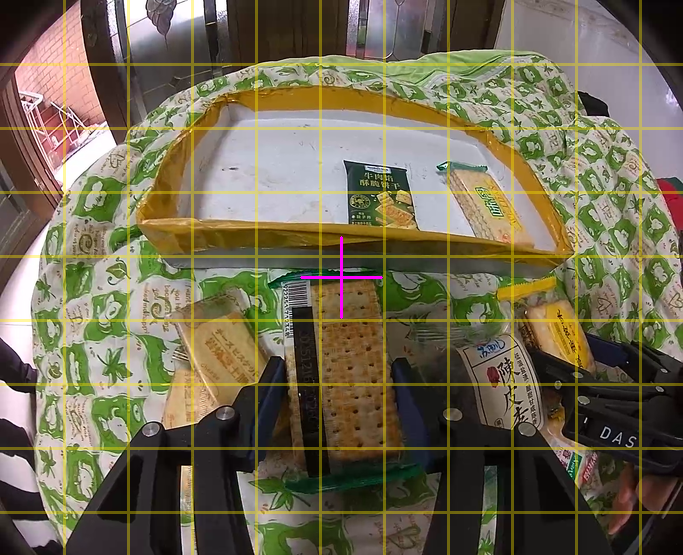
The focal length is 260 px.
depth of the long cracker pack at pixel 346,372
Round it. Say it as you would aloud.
Eleven centimetres.
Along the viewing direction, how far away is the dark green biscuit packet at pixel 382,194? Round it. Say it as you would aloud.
Eighteen centimetres.
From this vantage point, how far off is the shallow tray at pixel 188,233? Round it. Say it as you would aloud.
Ten centimetres.
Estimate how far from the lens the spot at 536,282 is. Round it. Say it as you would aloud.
Sixteen centimetres.
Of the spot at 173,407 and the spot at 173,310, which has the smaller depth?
The spot at 173,407.
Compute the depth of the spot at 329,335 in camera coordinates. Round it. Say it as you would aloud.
Eleven centimetres.
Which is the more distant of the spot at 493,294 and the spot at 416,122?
The spot at 416,122.
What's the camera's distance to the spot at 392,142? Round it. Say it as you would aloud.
Twenty-two centimetres.
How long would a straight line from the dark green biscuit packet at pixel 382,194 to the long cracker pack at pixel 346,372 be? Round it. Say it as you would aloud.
Thirteen centimetres.
